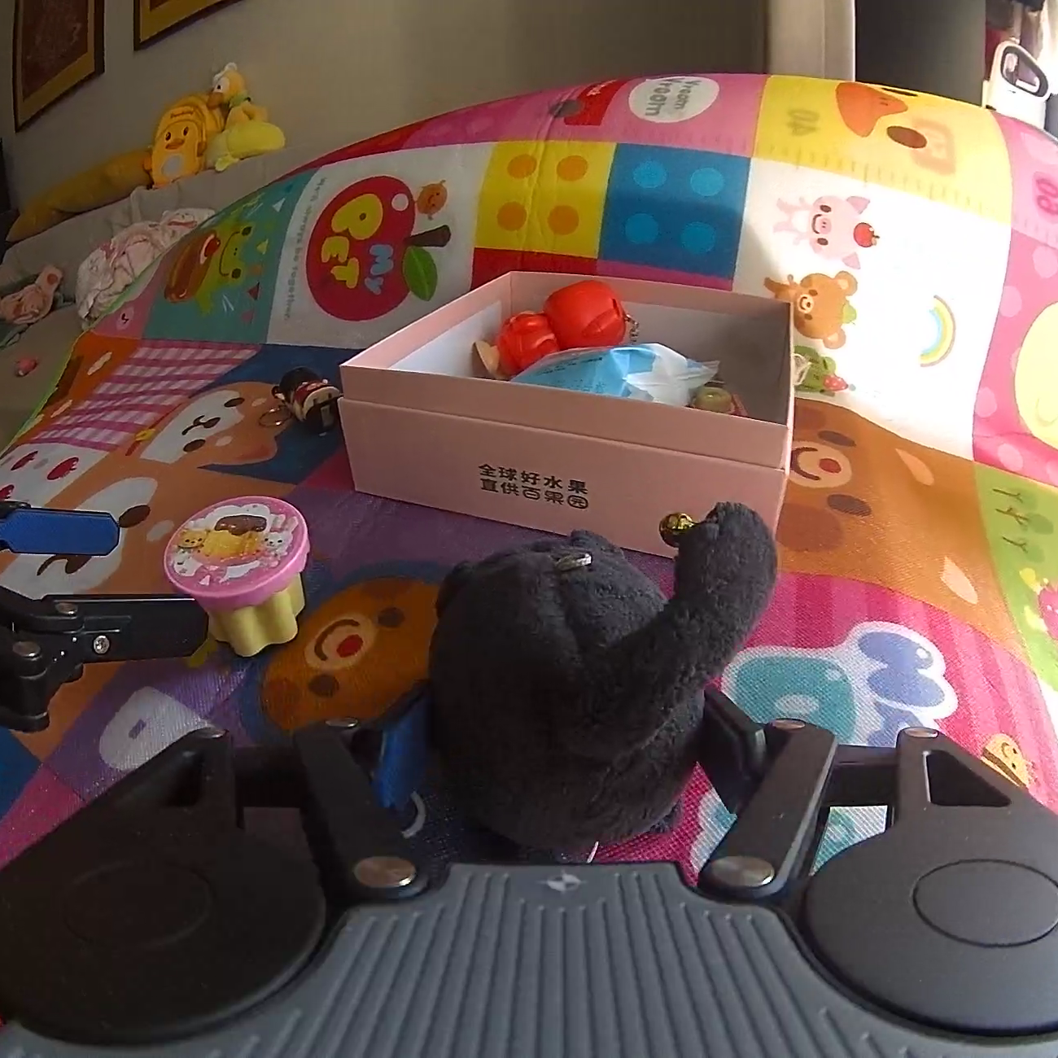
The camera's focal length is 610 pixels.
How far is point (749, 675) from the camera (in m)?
0.204
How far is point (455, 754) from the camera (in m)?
0.111
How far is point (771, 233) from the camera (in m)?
0.369
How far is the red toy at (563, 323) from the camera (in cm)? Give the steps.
True size ≈ 8.0 cm
Edge pixels: (496, 343), (621, 306)
Size in the image = √((621 − 496)² + (343 − 306)²) = 130 px
Depth = focal length × true size ÷ size in the image = 610 × 8.0 ÷ 130 = 37.5 cm
